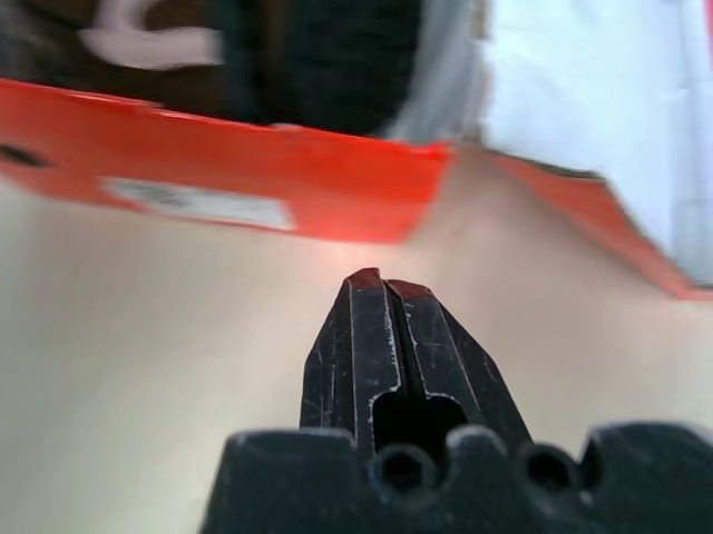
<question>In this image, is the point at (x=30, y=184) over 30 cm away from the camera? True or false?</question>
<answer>false</answer>
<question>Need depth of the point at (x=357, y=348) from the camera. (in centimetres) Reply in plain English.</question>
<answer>About 6.7 cm from the camera.</answer>
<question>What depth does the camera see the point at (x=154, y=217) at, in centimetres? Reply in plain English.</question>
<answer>16.1 cm from the camera.</answer>
